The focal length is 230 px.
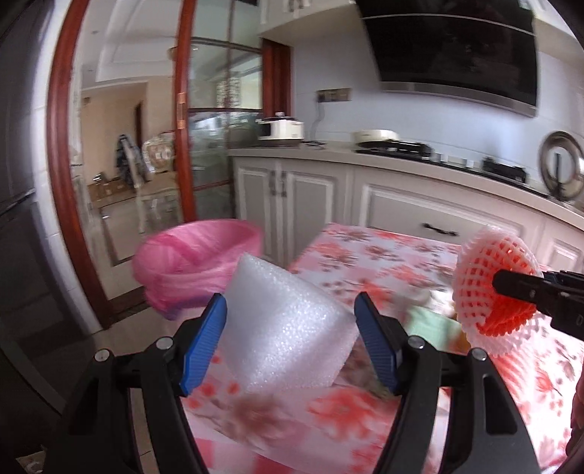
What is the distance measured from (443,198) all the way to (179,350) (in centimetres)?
78.3

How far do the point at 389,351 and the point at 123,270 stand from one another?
6.436 feet

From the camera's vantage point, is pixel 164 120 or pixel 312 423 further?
pixel 164 120

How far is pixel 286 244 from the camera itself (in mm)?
1211

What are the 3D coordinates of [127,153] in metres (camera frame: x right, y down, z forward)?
(-1.672, -0.849, 1.824)

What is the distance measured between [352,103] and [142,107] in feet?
15.358

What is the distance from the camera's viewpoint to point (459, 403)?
0.049m

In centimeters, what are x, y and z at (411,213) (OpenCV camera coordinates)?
(40.9, -8.1, 72.3)

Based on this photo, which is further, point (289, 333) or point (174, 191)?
point (174, 191)

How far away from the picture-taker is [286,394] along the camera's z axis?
0.215 meters

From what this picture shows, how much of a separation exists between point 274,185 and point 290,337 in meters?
1.067

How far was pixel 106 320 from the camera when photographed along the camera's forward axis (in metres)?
0.929

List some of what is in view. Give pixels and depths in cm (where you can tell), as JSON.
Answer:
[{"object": "white rice cooker", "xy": [281, 128], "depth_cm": 125.2}, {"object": "dark range hood", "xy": [454, 47]}, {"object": "foam block", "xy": [288, 330], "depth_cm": 10.2}, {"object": "round steel pot lid", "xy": [562, 170]}, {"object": "pink bin", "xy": [195, 262]}, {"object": "pale countertop", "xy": [405, 164], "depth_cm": 66.1}]

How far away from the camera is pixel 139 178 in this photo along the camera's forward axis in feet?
6.754

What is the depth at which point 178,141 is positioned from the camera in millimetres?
1112

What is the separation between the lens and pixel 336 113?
4.403 feet

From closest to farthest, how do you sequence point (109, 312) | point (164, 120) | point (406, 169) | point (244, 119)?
1. point (406, 169)
2. point (109, 312)
3. point (244, 119)
4. point (164, 120)

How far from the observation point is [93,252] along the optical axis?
1.714 m
